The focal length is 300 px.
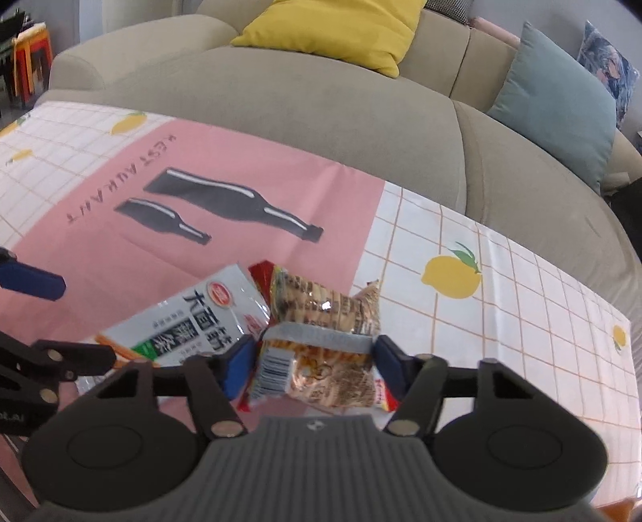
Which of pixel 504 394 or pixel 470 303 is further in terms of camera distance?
pixel 470 303

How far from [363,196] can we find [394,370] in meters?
0.222

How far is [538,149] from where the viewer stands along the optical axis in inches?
23.71

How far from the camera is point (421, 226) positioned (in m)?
0.286

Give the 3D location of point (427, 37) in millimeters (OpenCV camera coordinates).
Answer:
(338, -713, 670)

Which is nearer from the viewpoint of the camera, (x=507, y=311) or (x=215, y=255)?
(x=215, y=255)

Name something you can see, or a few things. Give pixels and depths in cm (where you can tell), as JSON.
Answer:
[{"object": "blue cushion", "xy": [557, 96]}, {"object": "beige sofa", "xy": [321, 112], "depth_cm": 40.2}, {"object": "yellow cushion", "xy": [341, 31], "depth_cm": 56.7}, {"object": "clear cracker packet", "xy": [321, 341]}]

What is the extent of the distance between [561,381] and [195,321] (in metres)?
0.316

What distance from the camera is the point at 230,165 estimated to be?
0.940 ft

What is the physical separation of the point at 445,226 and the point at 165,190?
28.2cm

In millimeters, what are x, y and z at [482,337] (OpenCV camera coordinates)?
(136, 55, 216)

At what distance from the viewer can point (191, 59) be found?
1.694 feet

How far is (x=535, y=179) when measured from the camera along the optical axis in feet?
1.485

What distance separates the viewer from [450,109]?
1.959 feet

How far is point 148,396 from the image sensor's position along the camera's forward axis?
6.3cm

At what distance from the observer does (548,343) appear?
22.6cm

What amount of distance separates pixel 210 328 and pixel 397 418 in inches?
5.36

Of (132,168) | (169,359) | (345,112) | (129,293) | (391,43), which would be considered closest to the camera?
(169,359)
